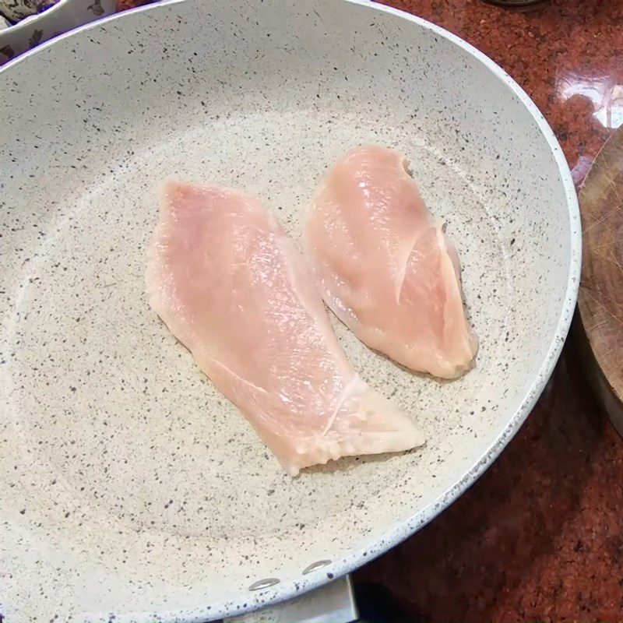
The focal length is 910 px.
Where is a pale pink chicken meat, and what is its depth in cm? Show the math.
Position in the image: (263, 330)
Opposite edges: (165, 190), (357, 454)
Span in pixels = √((357 − 165)² + (454 − 190)²) = 326 px
True span ≈ 14.5 cm
Distance from the camera = focal length × true span / span in pixels = 910 × 14.5 / 326 = 40.5 cm
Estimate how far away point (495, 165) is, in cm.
42.1
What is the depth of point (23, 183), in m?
0.452
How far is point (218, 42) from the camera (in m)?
0.449
